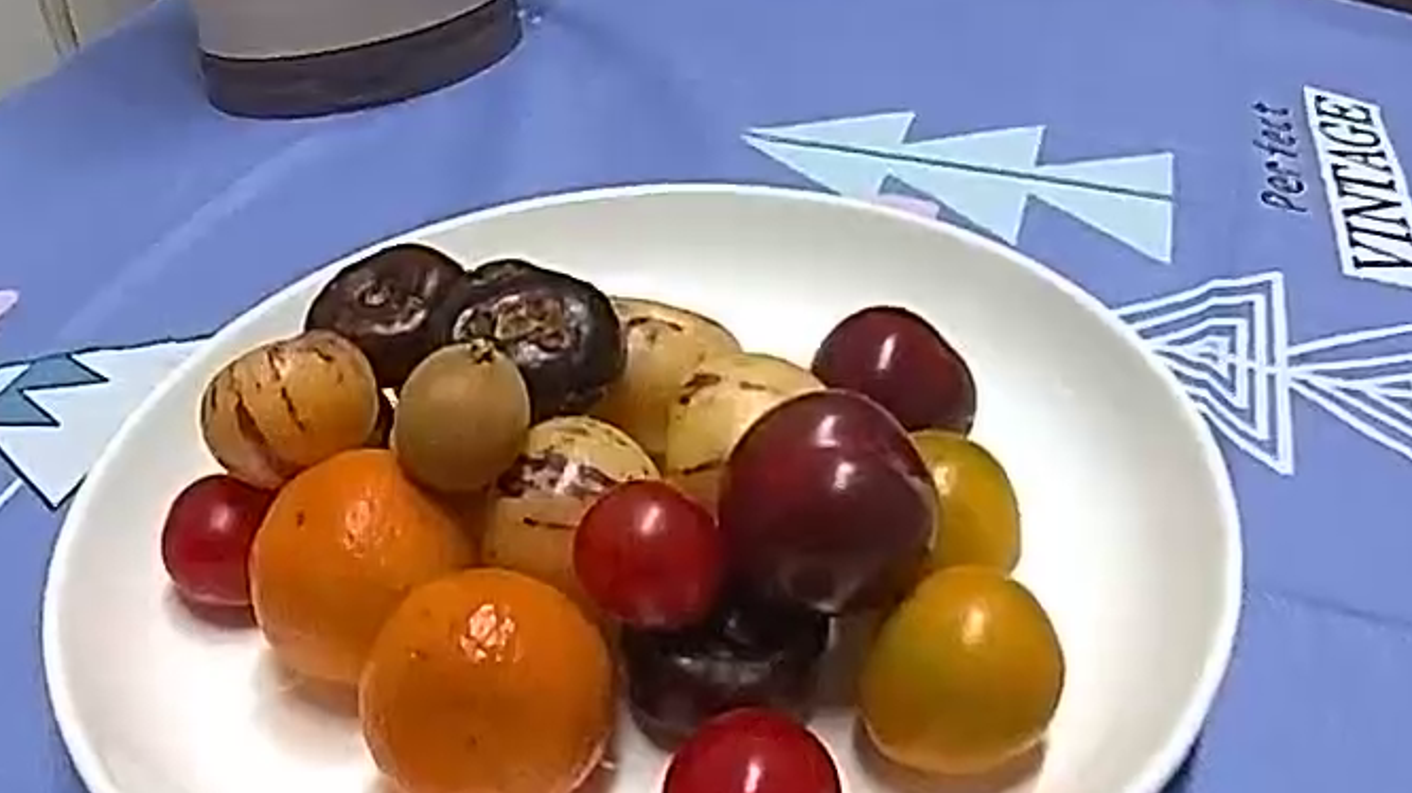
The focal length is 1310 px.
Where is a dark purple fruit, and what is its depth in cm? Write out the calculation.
Position in the image: (830, 509)
Opposite edges: (796, 603), (864, 398)
Apparent size = sqrt((864 - 796)^2 + (603 - 398)^2) = 216 px
Physical size ≈ 3.9 cm
Depth = focal length * physical size / apparent size = 1310 * 3.9 / 216 = 23.7 cm
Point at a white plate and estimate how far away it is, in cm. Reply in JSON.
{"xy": [217, 768], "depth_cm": 26.0}
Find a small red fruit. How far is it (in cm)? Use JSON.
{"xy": [217, 509], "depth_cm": 28.5}
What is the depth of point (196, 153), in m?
0.542
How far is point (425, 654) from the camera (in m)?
0.230
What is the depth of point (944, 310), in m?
0.336
